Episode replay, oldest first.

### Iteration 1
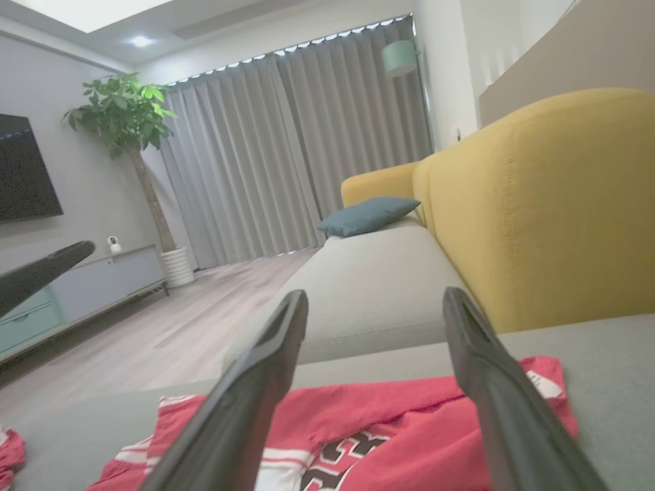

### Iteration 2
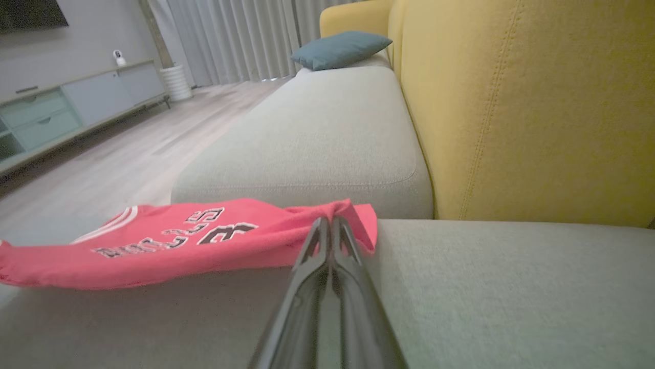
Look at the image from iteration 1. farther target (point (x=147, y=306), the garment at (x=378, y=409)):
Point (x=147, y=306).
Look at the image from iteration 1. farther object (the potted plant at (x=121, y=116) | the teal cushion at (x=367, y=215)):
The potted plant.
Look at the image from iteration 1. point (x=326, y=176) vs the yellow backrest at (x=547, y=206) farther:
Point (x=326, y=176).
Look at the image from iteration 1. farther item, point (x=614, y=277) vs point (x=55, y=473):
Point (x=614, y=277).
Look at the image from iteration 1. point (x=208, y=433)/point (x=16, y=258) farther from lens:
Point (x=16, y=258).
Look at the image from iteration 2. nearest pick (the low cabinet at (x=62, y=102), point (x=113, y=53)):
The low cabinet at (x=62, y=102).
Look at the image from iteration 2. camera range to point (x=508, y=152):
0.32 metres.
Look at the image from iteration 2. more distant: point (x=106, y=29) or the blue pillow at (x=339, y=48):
Point (x=106, y=29).
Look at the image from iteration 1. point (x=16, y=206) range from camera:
2.44 metres.
